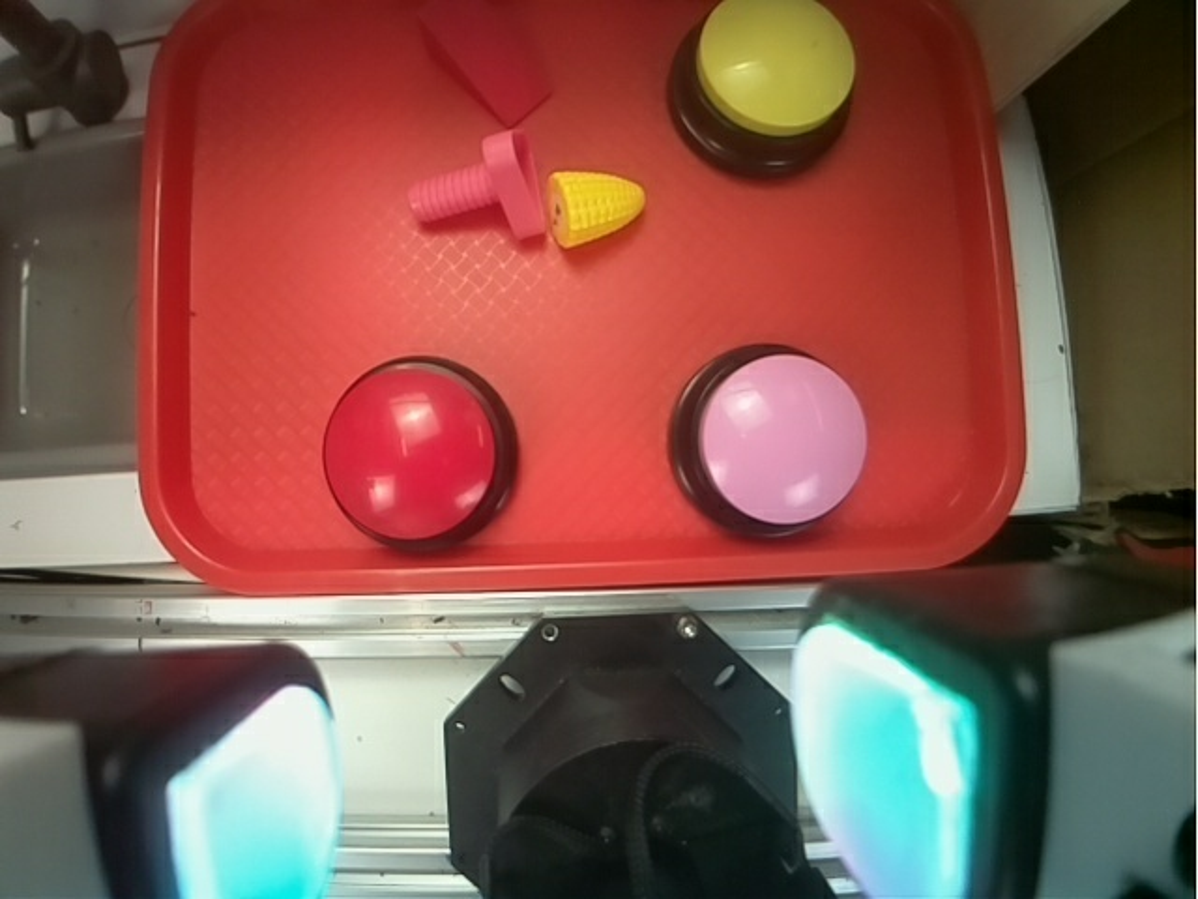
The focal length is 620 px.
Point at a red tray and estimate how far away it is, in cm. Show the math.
Pixel: (244, 375)
Edges: (141, 297), (1013, 297)
Span in the image = 1013 − 141 = 872 px
True span ≈ 41.5 cm
Distance = focal length × true span ÷ span in the image = 620 × 41.5 ÷ 872 = 29.5 cm
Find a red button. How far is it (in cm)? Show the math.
Pixel: (418, 454)
Edges: (351, 385), (488, 522)
Span in the image = √((488 − 351)² + (522 − 385)²) = 194 px
True span ≈ 8.2 cm
Distance = focal length × true span ÷ span in the image = 620 × 8.2 ÷ 194 = 26.2 cm
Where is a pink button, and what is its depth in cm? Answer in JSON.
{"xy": [779, 437], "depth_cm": 25.6}
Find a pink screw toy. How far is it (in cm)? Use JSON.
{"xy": [483, 186], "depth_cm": 27.0}
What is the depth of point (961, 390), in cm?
29.5
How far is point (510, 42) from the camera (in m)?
0.293
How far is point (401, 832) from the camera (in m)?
0.279
